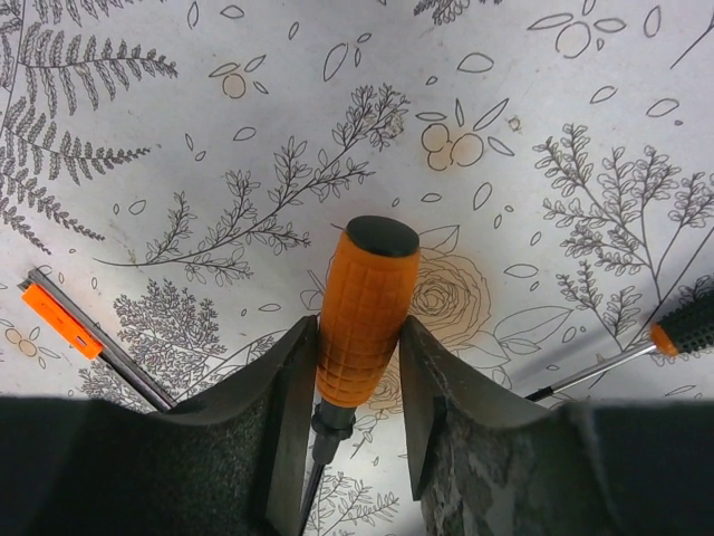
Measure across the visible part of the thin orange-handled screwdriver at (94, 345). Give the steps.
Actual size ≈ 1.1 cm
Endpoints: (86, 355), (105, 334)
Size in pixels = √((105 - 86)² + (355 - 334)²) = 28 px
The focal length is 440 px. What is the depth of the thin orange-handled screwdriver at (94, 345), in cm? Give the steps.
Distance from the camera = focal length · actual size / size in pixels = 440 · 1.1 / 28 = 17.3 cm
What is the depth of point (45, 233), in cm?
16.9
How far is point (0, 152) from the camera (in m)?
0.157
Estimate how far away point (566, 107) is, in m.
0.116
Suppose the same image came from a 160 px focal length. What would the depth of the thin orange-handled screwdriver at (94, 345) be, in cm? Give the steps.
Distance from the camera = focal length · actual size / size in pixels = 160 · 1.1 / 28 = 6.3 cm
